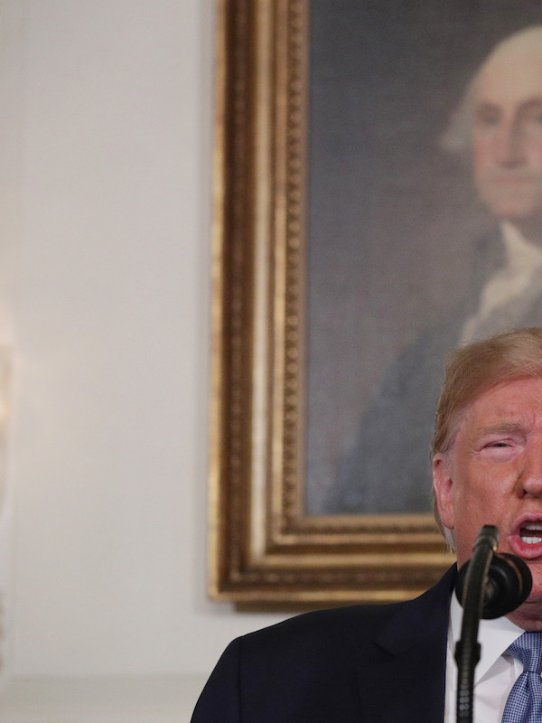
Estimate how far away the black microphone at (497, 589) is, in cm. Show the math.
Opposite edges: (454, 586), (532, 586)
True size parallel to the image plane ≈ 5.9 cm
Apparent size = 532 - 454 = 78 px
Focal length ≈ 5520 px
Depth = focal length × true size / apparent size = 5520 × 5.9 / 78 = 417.5 cm
